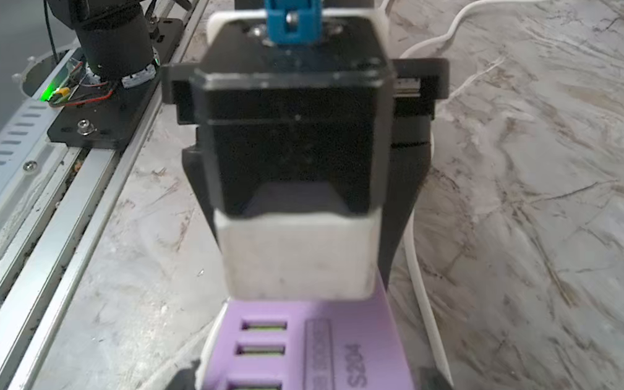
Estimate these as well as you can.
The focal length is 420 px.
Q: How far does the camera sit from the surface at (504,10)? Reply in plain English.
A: I'd say 53 cm.
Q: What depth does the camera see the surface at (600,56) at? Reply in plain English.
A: About 47 cm from the camera.
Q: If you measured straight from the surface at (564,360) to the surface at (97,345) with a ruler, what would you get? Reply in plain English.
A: ~29 cm
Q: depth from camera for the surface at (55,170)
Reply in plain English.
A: Looks like 34 cm.
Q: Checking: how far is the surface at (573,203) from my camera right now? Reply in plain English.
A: 34 cm.
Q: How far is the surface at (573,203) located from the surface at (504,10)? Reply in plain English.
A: They're about 31 cm apart.
